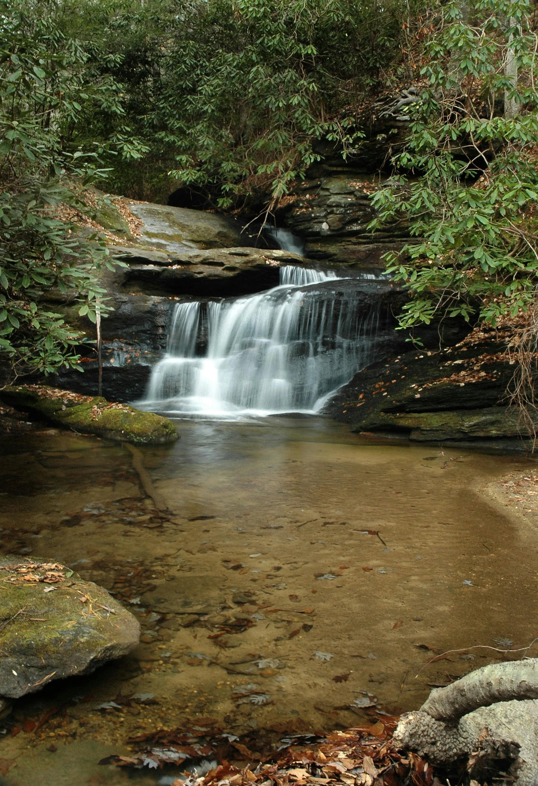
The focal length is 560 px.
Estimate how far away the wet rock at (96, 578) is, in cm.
393.0
